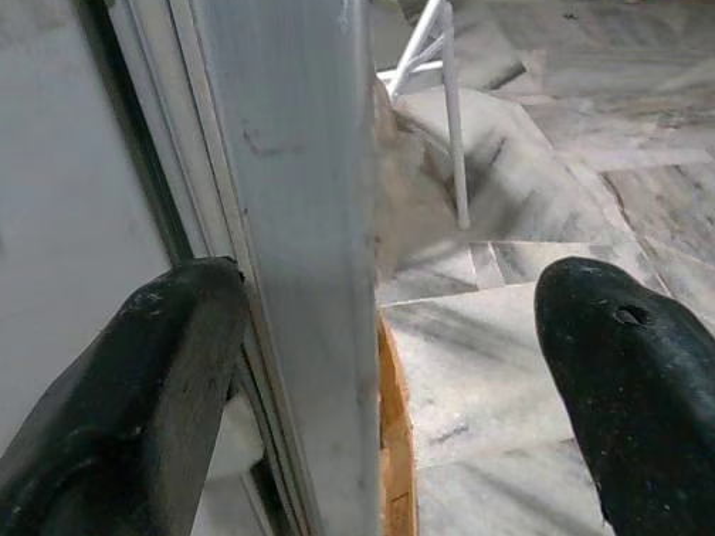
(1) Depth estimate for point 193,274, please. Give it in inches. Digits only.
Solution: 3.4
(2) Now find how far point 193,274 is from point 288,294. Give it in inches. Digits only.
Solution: 1.4
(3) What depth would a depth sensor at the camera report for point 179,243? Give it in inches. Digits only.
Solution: 3.9
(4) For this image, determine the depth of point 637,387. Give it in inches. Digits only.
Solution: 2.7
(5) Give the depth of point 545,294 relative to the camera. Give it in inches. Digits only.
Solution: 3.8
